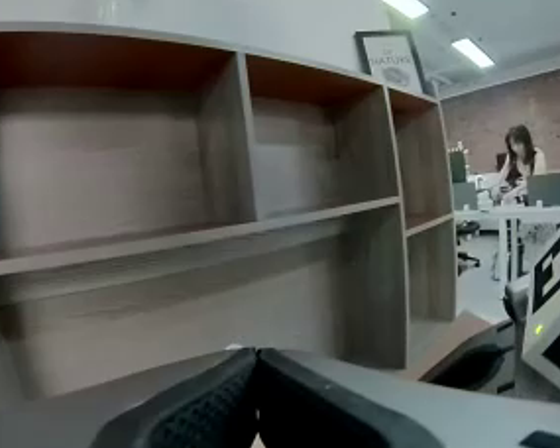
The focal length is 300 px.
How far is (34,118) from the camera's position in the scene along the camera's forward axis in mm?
297

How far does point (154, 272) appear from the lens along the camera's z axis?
1.272ft

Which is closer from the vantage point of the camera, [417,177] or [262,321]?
[262,321]

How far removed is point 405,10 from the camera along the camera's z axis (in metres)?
2.21

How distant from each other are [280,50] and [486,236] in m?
5.06

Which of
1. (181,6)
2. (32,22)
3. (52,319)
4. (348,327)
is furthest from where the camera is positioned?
(348,327)

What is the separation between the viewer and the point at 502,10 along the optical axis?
110.87 inches

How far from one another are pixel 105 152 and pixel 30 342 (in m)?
0.27

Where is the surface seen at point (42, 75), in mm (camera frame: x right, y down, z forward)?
(-286, -179, 272)

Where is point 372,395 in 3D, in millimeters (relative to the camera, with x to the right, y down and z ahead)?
(26, 48, 76)

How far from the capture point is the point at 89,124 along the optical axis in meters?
0.34

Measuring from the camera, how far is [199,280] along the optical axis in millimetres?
434

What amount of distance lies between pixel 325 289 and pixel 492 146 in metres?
6.11

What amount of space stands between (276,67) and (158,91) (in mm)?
179

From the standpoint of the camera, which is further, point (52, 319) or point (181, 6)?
point (181, 6)

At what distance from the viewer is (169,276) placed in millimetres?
406

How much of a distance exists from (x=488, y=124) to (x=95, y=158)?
6.54 meters

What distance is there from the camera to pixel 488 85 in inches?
188.92

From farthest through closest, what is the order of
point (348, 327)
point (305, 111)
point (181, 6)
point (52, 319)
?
point (348, 327), point (305, 111), point (181, 6), point (52, 319)

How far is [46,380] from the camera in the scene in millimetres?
300

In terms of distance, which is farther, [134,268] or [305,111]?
[305,111]

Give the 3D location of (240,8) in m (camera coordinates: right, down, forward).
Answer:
(-0.070, -0.414, 0.488)

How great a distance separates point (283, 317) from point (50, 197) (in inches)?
16.65
